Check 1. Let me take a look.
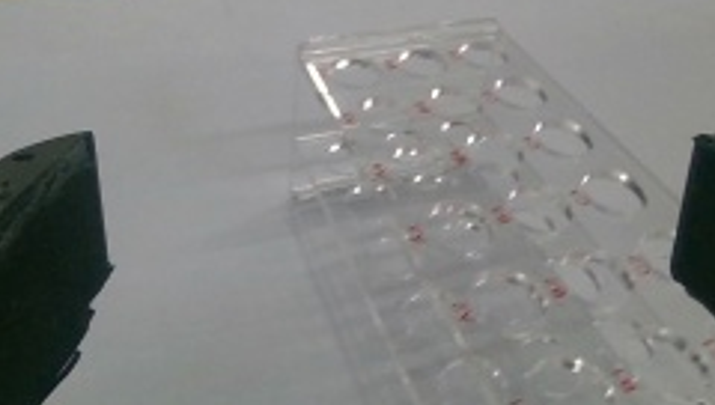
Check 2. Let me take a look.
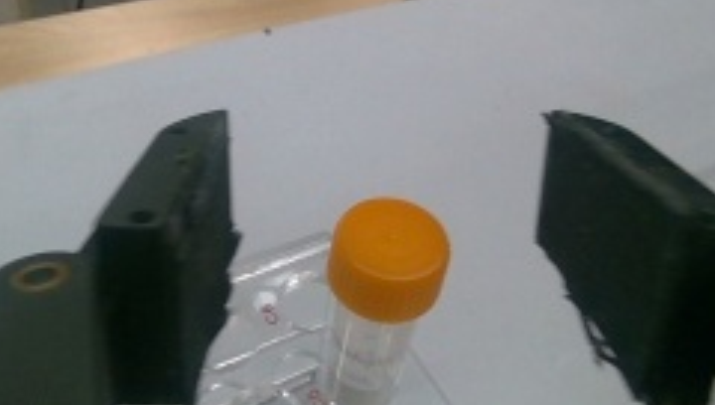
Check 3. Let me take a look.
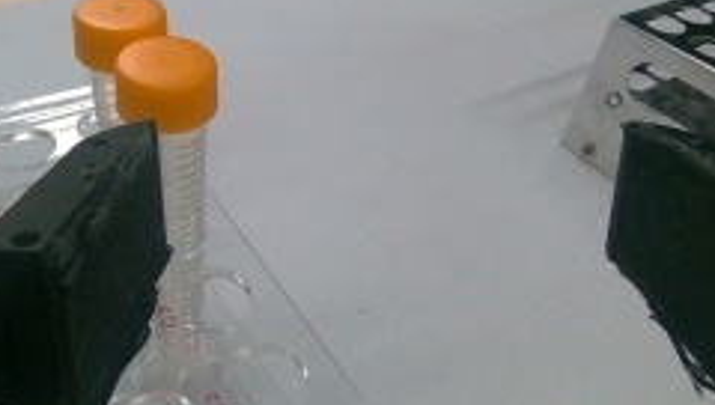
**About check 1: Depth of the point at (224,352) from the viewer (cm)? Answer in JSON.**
{"result_cm": 21.5}

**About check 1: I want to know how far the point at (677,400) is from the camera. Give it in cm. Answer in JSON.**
{"result_cm": 13.9}

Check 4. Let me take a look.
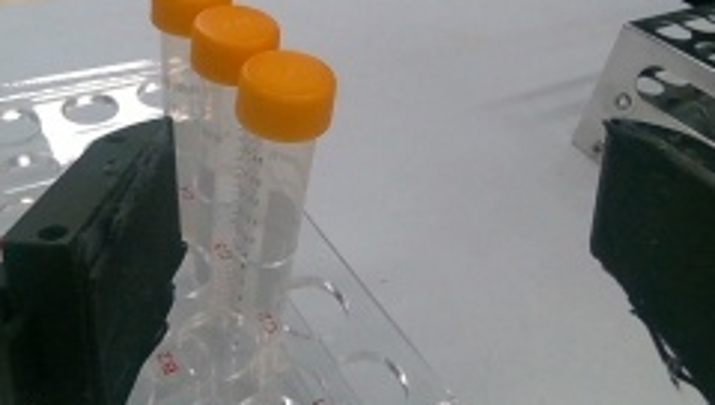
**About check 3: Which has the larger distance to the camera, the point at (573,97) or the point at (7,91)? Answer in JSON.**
{"result": "point at (573,97)"}

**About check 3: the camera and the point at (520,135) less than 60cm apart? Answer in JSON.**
{"result": true}

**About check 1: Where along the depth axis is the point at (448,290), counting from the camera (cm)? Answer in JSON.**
{"result_cm": 15.3}

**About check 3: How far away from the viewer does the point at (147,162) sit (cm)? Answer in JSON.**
{"result_cm": 8.5}

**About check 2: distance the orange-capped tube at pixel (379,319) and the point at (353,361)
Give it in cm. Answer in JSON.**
{"result_cm": 2.0}

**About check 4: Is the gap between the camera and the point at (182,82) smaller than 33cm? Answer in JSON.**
{"result": true}

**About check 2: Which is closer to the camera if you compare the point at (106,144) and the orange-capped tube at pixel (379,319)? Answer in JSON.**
{"result": "orange-capped tube at pixel (379,319)"}

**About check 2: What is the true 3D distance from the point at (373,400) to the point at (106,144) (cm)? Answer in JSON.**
{"result_cm": 21.4}

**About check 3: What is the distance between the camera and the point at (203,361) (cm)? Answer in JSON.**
{"result_cm": 14.1}

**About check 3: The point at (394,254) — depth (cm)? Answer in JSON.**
{"result_cm": 26.8}

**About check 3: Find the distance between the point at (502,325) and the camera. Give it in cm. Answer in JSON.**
{"result_cm": 25.0}

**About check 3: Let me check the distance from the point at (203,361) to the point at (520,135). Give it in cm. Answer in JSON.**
{"result_cm": 24.4}

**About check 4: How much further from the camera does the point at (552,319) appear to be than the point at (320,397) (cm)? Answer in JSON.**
{"result_cm": 12.1}

